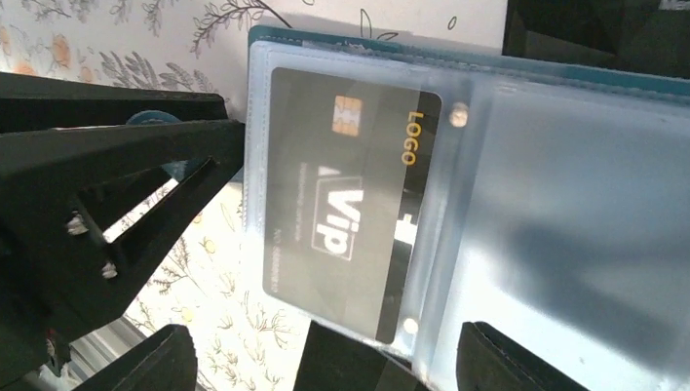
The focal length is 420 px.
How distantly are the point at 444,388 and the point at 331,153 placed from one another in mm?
81

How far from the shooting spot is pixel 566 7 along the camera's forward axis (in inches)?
3.90

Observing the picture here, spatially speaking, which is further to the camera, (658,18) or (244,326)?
(244,326)

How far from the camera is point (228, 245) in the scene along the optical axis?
0.626ft

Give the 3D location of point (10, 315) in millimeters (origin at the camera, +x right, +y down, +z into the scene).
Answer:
(-88, 31, 104)

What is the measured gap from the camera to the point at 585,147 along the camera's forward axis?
0.306 feet

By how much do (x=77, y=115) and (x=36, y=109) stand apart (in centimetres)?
1.2

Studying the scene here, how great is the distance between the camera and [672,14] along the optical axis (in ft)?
0.296

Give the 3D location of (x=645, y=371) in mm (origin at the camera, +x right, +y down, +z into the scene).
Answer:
(68, 40, 97)

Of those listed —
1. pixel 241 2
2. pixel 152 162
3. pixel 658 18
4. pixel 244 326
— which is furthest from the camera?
pixel 244 326

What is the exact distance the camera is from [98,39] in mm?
202

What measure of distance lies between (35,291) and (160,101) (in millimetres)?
73

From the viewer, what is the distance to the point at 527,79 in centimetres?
9.8

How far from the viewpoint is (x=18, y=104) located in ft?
0.411

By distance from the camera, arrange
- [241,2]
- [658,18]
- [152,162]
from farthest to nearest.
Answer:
[241,2], [152,162], [658,18]

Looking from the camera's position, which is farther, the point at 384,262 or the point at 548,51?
the point at 384,262

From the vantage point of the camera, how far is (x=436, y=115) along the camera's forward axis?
112 millimetres

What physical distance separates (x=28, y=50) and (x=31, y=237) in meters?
0.204

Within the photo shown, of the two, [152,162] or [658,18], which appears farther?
[152,162]

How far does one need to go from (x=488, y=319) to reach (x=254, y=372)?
0.447 feet

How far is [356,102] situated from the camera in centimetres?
12.1

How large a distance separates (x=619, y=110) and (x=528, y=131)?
0.058 feet

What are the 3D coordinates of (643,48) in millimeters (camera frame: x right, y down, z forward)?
(65, -32, 94)
